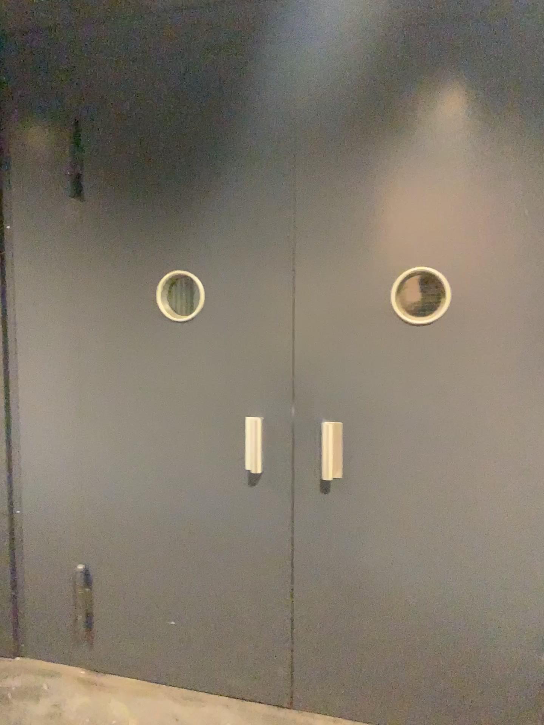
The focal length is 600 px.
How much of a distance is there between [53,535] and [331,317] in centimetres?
149

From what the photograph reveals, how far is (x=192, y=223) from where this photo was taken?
7.36ft

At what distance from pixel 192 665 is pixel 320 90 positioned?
221 centimetres

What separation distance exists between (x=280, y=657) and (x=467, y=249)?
1631mm

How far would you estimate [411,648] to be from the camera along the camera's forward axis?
2.14m

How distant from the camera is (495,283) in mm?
1969

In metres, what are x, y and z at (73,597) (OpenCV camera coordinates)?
(-0.84, 0.99, 2.53)

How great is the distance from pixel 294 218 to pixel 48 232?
40.2 inches

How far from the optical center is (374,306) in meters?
2.09

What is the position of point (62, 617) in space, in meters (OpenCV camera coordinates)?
(-0.89, 1.09, 2.55)

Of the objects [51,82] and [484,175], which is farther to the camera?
[51,82]

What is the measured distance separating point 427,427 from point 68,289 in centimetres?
149

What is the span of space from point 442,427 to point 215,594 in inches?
42.7

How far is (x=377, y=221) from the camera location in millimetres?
2059

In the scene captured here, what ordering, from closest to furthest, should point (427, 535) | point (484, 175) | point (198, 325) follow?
1. point (484, 175)
2. point (427, 535)
3. point (198, 325)

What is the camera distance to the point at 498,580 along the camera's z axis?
6.68 feet

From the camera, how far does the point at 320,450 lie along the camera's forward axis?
2.17m

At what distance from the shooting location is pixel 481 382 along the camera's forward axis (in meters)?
2.00

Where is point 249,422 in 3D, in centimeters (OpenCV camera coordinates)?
(-9, 23, 222)

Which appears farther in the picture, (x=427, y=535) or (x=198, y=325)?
(x=198, y=325)

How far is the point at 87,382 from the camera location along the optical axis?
2424 mm

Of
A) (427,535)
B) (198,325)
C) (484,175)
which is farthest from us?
(198,325)

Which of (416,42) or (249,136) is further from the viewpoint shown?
(249,136)
